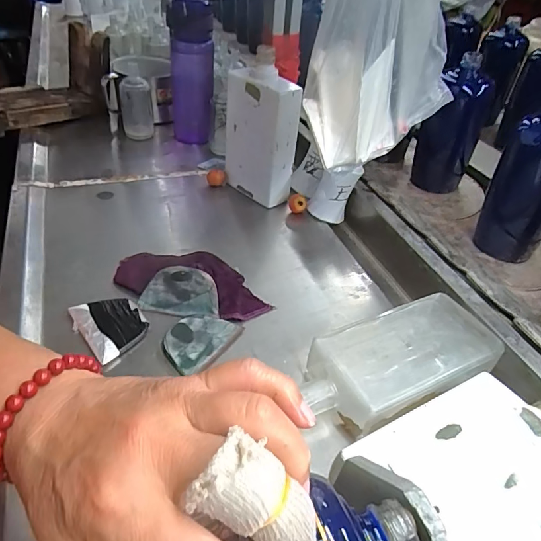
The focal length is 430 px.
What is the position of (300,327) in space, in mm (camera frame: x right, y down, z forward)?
(33, 62, 470)

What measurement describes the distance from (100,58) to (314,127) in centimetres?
59.0

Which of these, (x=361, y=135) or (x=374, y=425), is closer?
(x=374, y=425)

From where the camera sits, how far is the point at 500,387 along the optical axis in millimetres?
378

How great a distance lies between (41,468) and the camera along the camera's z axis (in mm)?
171

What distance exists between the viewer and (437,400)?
1.185 ft

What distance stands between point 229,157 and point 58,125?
1.205 feet

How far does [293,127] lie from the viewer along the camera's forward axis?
0.59m

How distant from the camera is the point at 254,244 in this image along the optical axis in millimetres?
589

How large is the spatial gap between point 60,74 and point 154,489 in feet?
4.03

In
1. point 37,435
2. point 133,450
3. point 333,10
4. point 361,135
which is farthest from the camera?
point 361,135

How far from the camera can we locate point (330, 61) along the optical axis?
413 mm

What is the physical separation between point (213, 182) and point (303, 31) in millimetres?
250

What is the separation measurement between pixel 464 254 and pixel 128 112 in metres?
0.61

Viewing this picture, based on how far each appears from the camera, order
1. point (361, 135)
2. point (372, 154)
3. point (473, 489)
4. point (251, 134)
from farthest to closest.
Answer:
point (251, 134) > point (372, 154) > point (361, 135) > point (473, 489)

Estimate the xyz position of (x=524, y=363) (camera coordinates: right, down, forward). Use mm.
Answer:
(242, 89, 412)

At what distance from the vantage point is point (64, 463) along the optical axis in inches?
6.49

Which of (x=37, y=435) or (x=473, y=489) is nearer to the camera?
(x=37, y=435)

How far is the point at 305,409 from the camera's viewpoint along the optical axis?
190 millimetres

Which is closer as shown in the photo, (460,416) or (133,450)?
(133,450)

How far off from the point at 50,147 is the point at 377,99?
23.27 inches

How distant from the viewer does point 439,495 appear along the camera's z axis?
0.30 meters

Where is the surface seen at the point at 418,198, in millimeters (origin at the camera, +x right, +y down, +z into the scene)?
(222, -108, 650)
